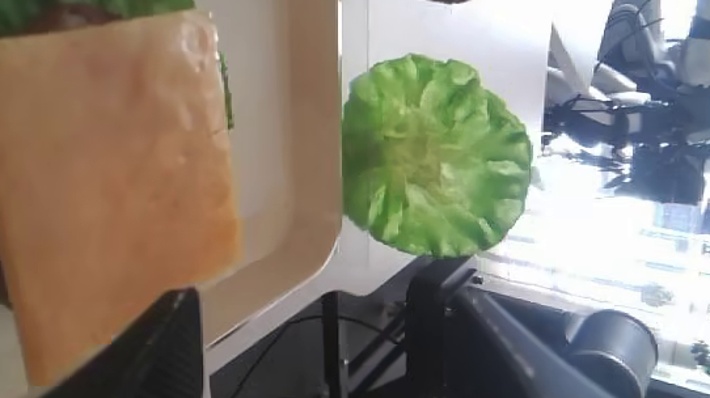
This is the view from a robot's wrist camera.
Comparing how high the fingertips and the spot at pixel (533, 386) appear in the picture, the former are higher.
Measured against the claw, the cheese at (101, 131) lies left.
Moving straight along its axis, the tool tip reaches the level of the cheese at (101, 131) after 5.4 cm.
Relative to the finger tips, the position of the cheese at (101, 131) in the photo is higher.
